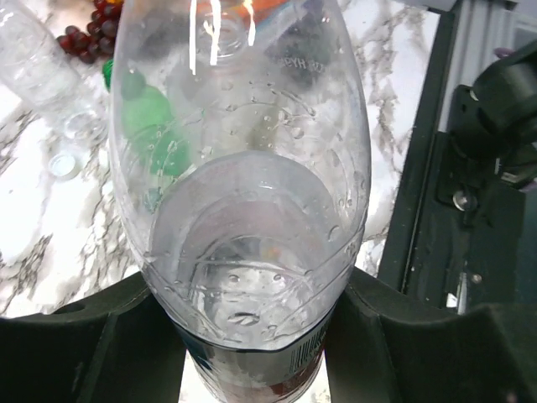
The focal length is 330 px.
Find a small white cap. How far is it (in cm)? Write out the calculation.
Position in the image: (62, 167)
Edges: (49, 170), (76, 163)
Apparent span = sqrt((76 - 49)^2 + (170 - 163)^2) = 28 px
Actual span: about 3.5 cm
Distance from the camera = focal length * actual span / apparent span = 330 * 3.5 / 28 = 41.2 cm
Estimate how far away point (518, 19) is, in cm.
55.1
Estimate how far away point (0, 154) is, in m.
0.415
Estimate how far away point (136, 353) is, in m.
0.077
